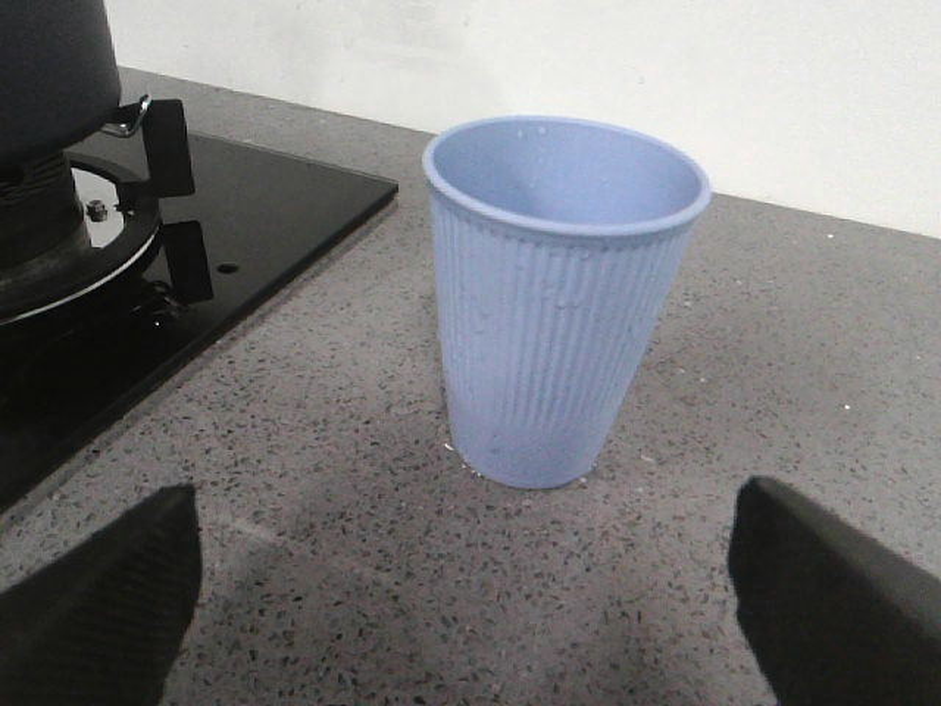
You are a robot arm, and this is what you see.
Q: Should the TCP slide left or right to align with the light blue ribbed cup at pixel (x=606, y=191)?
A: Right
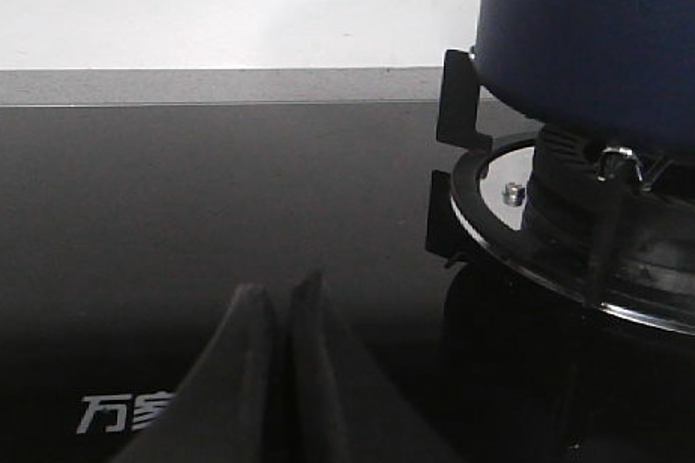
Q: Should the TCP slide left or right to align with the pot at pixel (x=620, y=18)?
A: Right
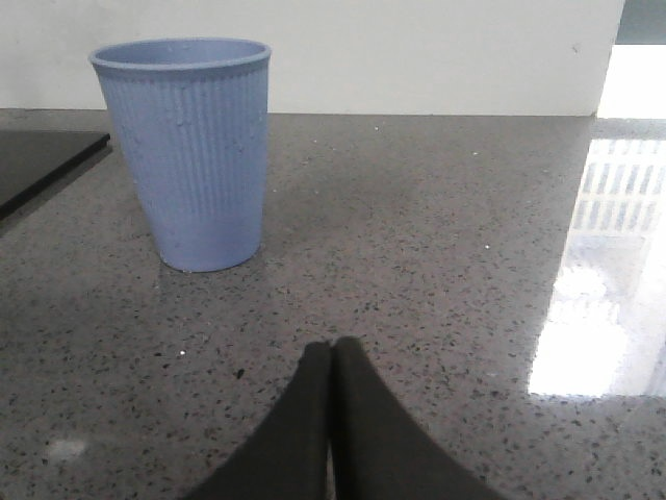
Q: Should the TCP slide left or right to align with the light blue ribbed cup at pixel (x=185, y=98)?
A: Left
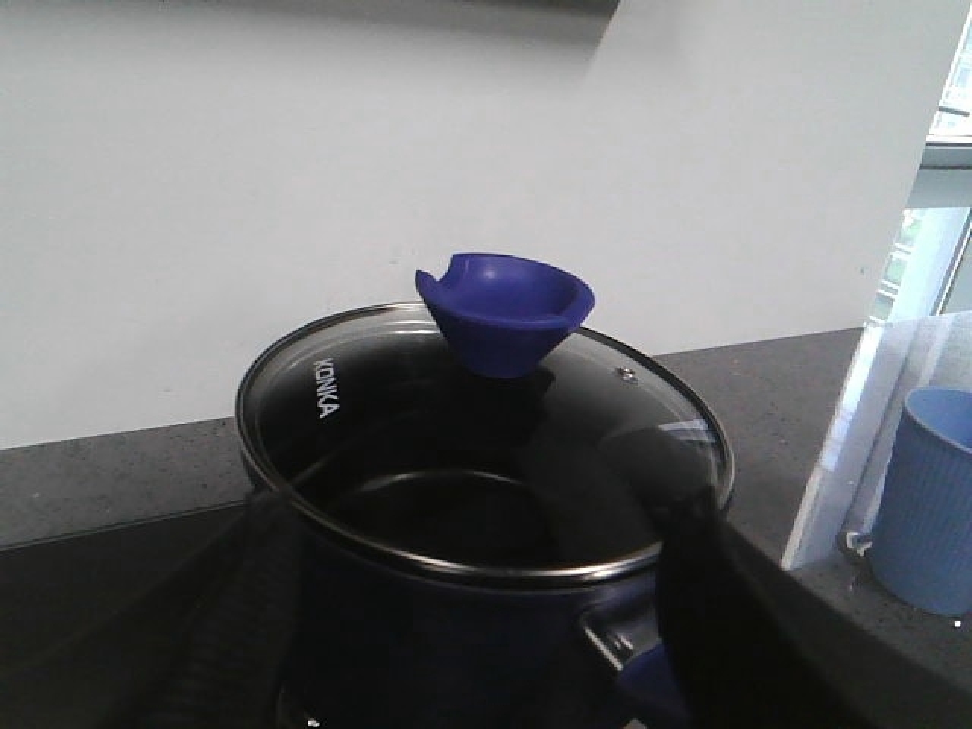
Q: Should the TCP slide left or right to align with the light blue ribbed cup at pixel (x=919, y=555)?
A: Right
